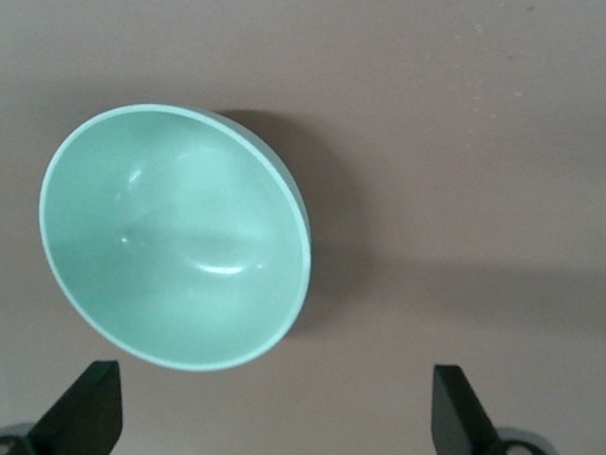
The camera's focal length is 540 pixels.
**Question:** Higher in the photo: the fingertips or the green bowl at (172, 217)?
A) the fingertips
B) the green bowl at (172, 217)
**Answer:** B

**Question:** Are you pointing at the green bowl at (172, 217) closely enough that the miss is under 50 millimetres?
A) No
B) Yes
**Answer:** A

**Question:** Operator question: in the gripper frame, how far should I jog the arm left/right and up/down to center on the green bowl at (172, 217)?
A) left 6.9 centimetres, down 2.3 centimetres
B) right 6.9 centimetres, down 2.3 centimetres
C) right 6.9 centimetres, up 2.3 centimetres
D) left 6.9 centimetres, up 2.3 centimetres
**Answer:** D

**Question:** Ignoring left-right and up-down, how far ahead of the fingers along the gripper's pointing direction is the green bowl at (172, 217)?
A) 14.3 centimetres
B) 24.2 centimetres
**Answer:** A

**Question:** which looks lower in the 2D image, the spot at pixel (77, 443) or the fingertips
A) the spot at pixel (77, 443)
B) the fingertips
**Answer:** A

